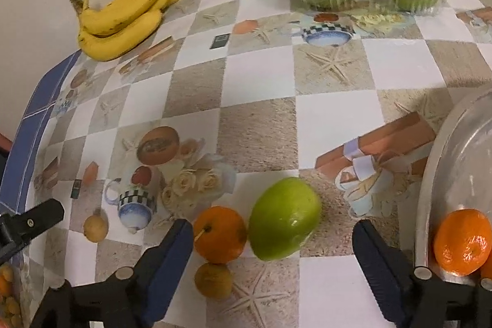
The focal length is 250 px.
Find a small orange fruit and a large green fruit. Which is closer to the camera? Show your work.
Small orange fruit: pixel (464, 236), depth ≈ 10.3 cm
Large green fruit: pixel (284, 216), depth ≈ 13.5 cm
Comparison: 10.3 < 13.5
Answer: small orange fruit
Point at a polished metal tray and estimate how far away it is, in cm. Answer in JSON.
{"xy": [480, 151], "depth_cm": 14.2}
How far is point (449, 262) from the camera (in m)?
0.107
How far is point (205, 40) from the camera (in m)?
0.266
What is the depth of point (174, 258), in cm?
8.5
